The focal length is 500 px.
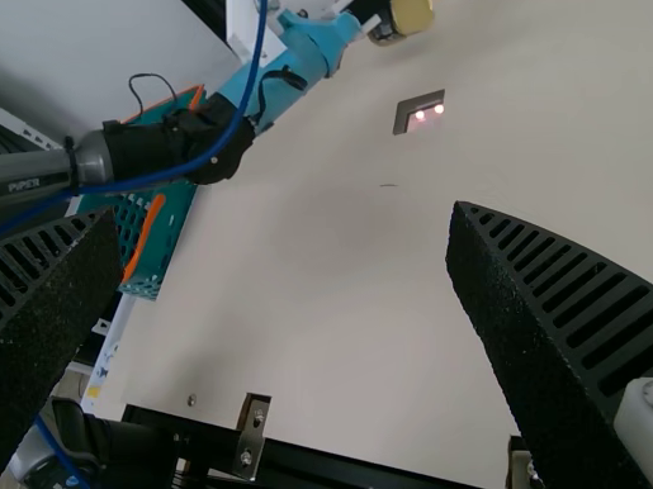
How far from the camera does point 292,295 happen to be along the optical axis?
572 millimetres

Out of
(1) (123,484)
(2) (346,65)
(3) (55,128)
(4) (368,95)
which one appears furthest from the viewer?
(3) (55,128)

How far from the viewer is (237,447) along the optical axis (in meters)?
0.526

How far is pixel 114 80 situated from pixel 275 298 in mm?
795

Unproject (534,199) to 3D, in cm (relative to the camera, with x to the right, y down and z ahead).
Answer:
(18.6, -4.0, 44.7)

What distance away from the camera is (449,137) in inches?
21.02

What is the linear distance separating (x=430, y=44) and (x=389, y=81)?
0.217ft

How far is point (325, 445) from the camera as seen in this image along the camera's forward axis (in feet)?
1.524

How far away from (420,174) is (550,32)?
0.199 metres

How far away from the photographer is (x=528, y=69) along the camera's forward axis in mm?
511

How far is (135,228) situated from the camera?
3.097ft

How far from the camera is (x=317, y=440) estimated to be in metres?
0.471

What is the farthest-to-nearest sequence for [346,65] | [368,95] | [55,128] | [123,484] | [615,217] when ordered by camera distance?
[55,128], [346,65], [368,95], [123,484], [615,217]

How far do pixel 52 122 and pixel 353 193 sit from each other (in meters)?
1.132

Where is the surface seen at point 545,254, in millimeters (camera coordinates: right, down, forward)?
(40, 2, 92)

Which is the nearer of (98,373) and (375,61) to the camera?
(375,61)

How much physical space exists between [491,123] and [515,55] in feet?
0.286

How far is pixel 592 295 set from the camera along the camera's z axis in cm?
8.1

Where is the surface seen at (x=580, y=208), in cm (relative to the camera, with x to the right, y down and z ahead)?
(21.2, -3.1, 41.9)

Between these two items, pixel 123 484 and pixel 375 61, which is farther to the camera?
pixel 375 61

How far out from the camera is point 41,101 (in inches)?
49.55

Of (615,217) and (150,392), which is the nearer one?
(615,217)

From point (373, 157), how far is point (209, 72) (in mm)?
575
